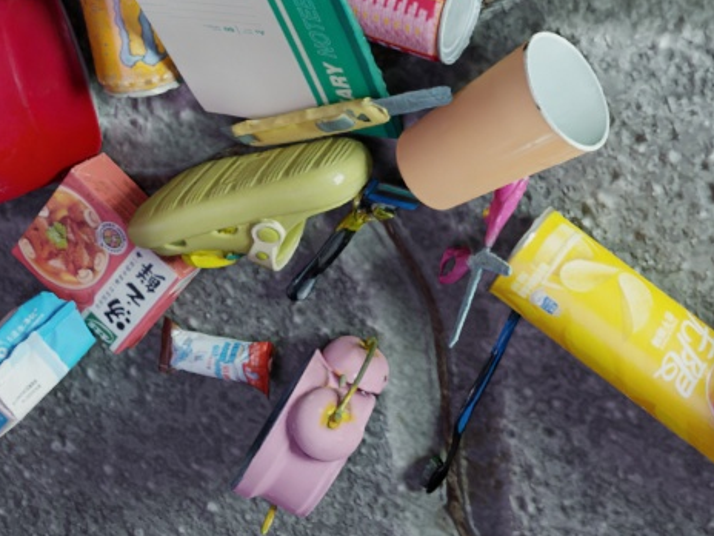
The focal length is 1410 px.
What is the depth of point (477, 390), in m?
1.003
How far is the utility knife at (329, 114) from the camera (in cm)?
92.5
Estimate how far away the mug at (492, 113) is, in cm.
88.3
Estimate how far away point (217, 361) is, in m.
1.059
